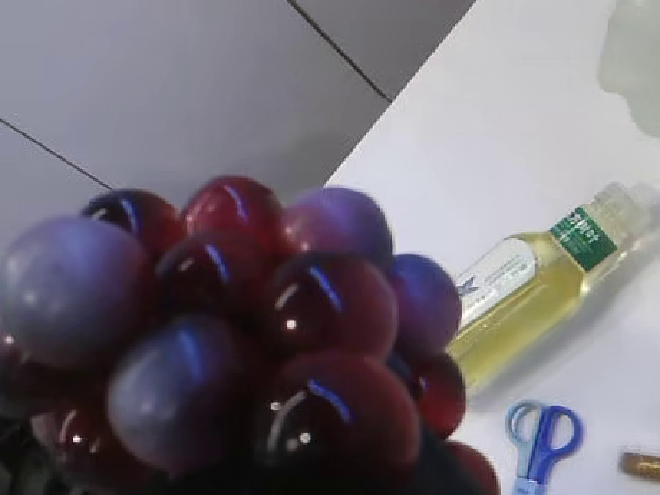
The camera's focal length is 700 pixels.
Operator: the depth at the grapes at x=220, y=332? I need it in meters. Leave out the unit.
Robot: 0.093
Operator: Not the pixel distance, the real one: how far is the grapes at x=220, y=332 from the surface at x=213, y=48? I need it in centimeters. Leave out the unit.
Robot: 97.7
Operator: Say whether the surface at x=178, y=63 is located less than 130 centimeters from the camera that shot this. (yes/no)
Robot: Yes.
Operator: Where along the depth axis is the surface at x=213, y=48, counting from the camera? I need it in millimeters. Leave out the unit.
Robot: 1011
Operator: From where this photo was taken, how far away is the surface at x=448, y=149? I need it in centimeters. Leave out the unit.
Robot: 71.5
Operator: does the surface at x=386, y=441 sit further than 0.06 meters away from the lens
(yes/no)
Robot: Yes.
